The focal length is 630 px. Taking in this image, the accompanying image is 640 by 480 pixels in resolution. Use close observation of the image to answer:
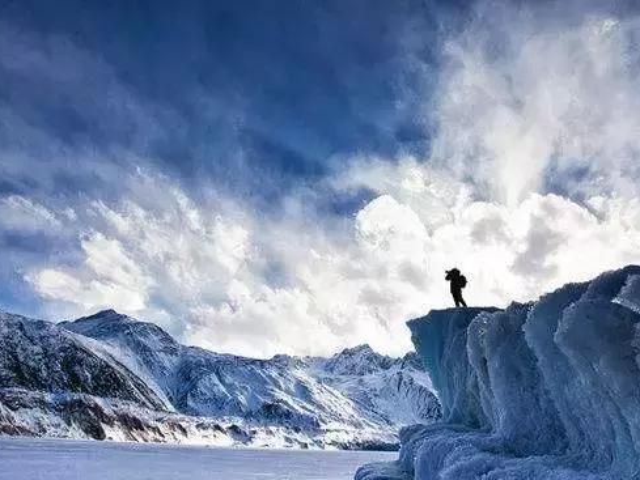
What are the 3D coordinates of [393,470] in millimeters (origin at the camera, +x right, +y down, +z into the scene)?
(3234, 10120, 27349)

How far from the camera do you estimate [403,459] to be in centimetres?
2709

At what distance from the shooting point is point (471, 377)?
23634 millimetres

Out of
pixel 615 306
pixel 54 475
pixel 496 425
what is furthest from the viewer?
pixel 54 475

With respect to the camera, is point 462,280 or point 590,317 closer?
point 590,317

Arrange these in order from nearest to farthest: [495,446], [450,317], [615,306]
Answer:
[615,306]
[495,446]
[450,317]

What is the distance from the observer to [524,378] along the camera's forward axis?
52.2 ft

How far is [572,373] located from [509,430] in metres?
3.88

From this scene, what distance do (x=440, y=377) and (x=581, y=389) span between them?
2163 centimetres

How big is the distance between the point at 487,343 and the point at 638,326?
910 centimetres

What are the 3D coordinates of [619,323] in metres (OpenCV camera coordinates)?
(4.76, 1.33, 9.71)

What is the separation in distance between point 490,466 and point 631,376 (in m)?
4.57

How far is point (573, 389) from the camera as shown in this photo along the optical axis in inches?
493

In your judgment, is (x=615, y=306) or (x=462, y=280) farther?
(x=462, y=280)

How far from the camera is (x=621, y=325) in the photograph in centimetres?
971

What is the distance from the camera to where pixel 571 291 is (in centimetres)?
1177

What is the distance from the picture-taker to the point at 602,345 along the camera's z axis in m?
9.87

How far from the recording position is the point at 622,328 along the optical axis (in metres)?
9.71

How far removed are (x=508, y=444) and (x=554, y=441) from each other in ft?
3.83

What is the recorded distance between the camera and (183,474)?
47.8 metres

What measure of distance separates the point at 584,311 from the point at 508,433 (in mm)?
7009

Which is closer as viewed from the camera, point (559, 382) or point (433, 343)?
point (559, 382)

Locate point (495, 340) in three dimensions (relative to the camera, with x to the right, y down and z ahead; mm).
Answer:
(4796, 2754, 16877)
